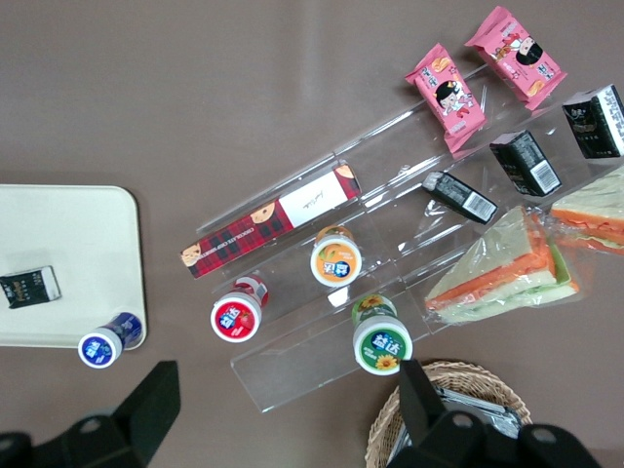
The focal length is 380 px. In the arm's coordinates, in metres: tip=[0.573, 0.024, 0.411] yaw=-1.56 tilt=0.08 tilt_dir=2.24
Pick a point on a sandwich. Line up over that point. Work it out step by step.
Sandwich: at (502, 268)
Spot straight below the gripper: (322, 243)
Offset right in the picture ~ 0.166 m
Offset up in the picture ~ -0.015 m
Picture right, in the arm's axes = (cos(yaw), sin(yaw)) = (cos(-1.56), sin(-1.56)) = (0.011, -1.000)
Picture up, in the arm's axes = (-sin(yaw), cos(yaw)) = (1.000, 0.011)
Move = offset right * picture right + offset up * picture up = 0.166 * (0.011, -1.000) + (-0.015) * (1.000, 0.011) = (-0.013, -0.166) m
New position = tip + move = (0.573, 0.024) + (-0.013, -0.166) = (0.560, -0.142) m
Length of the move = sqrt((-0.013)**2 + (-0.166)**2) = 0.167 m
Lined up to begin with (within 0.02 m)? 0.167 >= 0.02, so no
